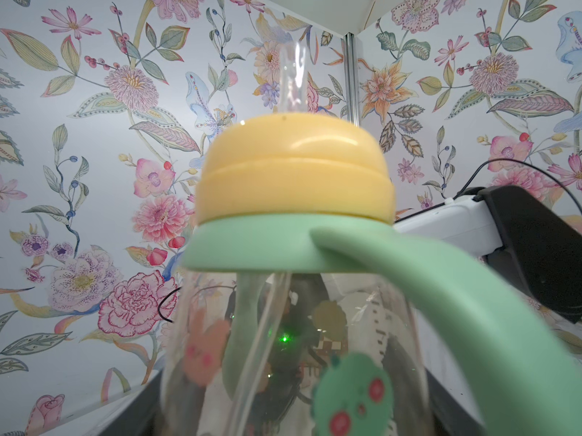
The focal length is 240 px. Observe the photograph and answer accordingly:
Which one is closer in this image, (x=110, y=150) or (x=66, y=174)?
(x=66, y=174)

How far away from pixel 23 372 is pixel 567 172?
3.827 ft

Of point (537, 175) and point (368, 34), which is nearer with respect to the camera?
point (537, 175)

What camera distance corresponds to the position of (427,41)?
0.729 metres

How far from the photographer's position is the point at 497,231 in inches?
8.77

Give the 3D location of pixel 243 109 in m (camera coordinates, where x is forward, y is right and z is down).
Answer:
(0.732, -0.141, -0.304)

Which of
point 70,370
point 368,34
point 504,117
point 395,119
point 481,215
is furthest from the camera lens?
point 368,34

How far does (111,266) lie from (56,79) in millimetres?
373

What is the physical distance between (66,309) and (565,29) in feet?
3.890

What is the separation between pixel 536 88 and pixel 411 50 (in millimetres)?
369

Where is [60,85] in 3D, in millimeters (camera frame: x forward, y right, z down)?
(502, -465, -251)

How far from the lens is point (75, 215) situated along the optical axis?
517mm

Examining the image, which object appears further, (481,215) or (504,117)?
(504,117)

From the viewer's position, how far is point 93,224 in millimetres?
534

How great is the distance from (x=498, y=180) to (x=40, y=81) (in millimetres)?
1055

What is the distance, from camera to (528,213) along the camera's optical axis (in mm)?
204

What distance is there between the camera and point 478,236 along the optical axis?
22.9cm

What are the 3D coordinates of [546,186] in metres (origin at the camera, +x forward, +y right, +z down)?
(0.550, 0.600, -0.068)

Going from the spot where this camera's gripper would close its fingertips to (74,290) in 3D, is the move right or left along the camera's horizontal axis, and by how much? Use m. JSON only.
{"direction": "left", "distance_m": 0.444}

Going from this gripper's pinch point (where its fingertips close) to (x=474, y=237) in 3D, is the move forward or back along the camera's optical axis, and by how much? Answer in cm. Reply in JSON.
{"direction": "forward", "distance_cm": 13.5}

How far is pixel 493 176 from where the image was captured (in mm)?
629

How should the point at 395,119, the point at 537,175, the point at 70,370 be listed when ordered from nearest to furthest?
the point at 70,370
the point at 537,175
the point at 395,119

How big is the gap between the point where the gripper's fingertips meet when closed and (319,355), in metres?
0.045

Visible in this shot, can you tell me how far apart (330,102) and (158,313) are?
0.848 metres

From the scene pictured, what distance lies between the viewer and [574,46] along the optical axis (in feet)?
1.626

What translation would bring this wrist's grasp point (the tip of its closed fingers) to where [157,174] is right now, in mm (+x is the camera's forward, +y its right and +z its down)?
(508, -327, -147)

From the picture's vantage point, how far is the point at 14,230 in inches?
18.36
